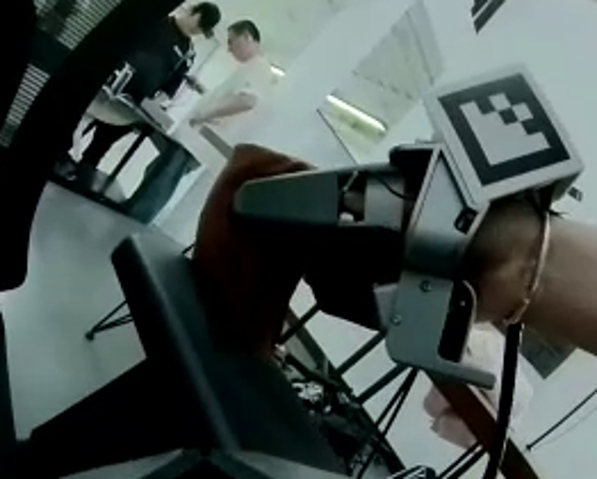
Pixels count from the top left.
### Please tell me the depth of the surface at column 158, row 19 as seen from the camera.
The depth is 28.1 centimetres.

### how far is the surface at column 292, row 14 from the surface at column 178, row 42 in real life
Close to 244.5 centimetres.

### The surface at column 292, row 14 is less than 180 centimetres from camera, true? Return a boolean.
False

